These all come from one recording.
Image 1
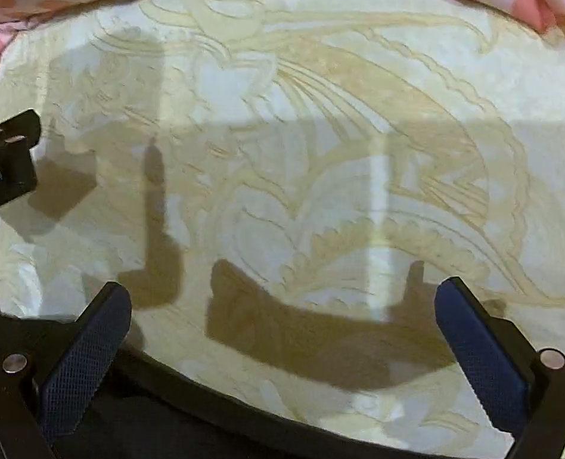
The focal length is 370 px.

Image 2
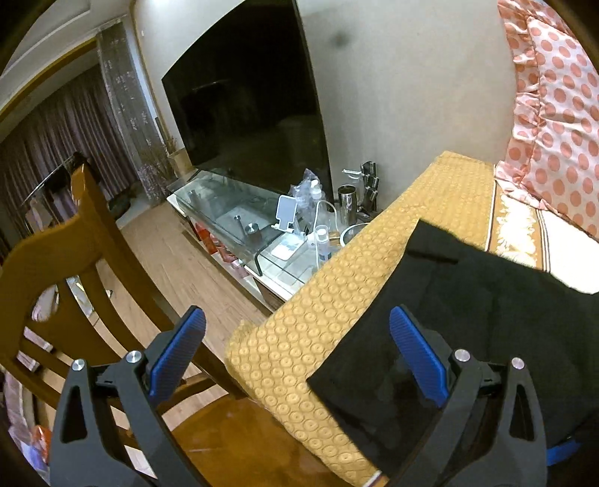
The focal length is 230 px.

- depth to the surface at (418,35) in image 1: 15.1 cm
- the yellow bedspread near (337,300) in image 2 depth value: 22.1 cm
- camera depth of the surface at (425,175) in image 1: 15.8 cm
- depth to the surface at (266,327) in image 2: 21.3 cm
